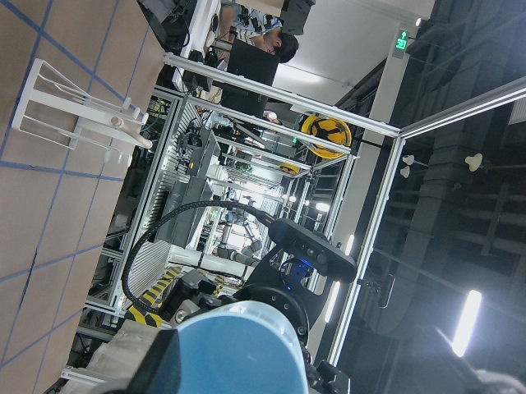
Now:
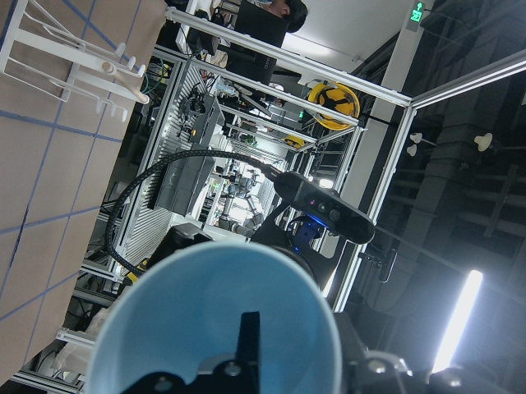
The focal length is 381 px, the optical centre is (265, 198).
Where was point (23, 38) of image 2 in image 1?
[37, 98]
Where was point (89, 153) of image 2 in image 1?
[93, 194]
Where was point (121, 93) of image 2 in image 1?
[124, 139]
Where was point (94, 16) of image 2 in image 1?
[99, 69]
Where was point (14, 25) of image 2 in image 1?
[29, 86]
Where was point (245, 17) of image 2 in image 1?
[237, 54]
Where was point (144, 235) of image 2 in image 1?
[144, 268]
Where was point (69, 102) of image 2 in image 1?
[76, 149]
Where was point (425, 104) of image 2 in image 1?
[413, 134]
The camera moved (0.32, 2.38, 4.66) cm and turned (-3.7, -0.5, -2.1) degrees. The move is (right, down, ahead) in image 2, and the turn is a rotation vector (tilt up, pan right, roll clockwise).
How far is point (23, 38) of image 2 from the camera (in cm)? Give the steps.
In image 1: (37, 98)
Lens distortion: small
With the camera's turn undone = (37, 98) rotated by (3.7, 0.5, 2.1) degrees = (41, 63)
Parallax in y = 63 - 38 = 25 px
Pixels from centre = 63 - 198 = -135 px
Depth = (focal length * move down - pixels from centre * move ahead) / parallax = (381 * 2.38 - (-135) * 4.66) / 25 = (906.78 - (-629.1)) / 25 = 1535.88 / 25 = 61.4 cm
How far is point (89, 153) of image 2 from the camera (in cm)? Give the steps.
In image 1: (93, 194)
Lens distortion: small
With the camera's turn undone = (93, 194) rotated by (3.7, 0.5, 2.1) degrees = (97, 163)
Parallax in y = 163 - 153 = 10 px
Pixels from centre = 163 - 198 = -35 px
Depth = (focal length * move down - pixels from centre * move ahead) / parallax = (381 * 2.38 - (-35) * 4.66) / 10 = (906.78 - (-163.1)) / 10 = 1069.88 / 10 = 107.0 cm
